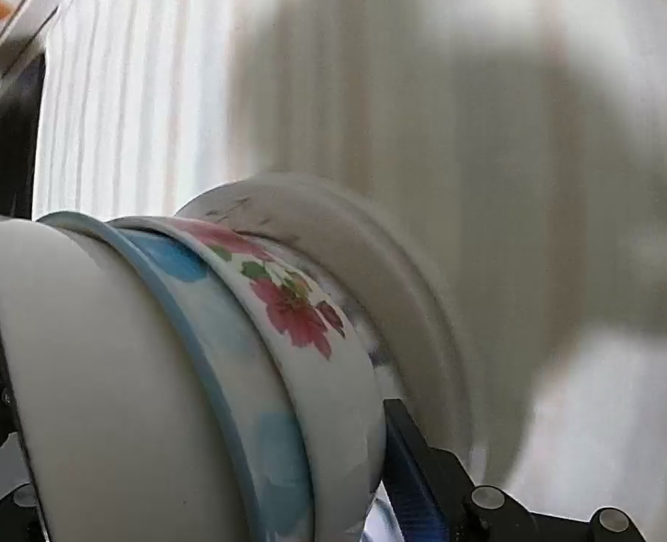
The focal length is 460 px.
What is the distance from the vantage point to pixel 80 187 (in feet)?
1.249

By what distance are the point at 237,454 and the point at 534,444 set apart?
0.447 ft

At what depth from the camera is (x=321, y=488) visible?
0.078 meters

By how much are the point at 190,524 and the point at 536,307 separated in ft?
0.469

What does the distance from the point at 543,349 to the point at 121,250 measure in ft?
0.483

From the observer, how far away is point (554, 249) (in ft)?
0.511

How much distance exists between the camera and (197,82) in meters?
0.272

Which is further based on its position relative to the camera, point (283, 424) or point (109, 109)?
point (109, 109)

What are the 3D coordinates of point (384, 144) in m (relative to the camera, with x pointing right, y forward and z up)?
(0.024, 0.197, 0.056)

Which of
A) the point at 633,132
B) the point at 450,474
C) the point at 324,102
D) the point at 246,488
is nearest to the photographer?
the point at 246,488

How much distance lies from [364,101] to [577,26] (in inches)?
4.09

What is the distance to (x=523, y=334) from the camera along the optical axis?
163 mm

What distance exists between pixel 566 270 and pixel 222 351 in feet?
0.435

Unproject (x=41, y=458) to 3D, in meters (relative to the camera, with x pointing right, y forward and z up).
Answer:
(-0.036, 0.045, -0.024)

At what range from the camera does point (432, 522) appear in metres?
0.077

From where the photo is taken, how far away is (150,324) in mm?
70

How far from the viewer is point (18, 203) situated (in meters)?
0.502

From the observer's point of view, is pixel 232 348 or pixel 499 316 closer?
pixel 232 348

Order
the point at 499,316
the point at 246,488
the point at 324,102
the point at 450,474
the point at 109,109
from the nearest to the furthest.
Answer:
the point at 246,488 → the point at 450,474 → the point at 499,316 → the point at 324,102 → the point at 109,109

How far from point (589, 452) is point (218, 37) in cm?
29.9

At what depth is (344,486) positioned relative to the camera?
0.084 meters

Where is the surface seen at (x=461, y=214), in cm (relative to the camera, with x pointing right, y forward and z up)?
(5.1, 17.7, 2.2)
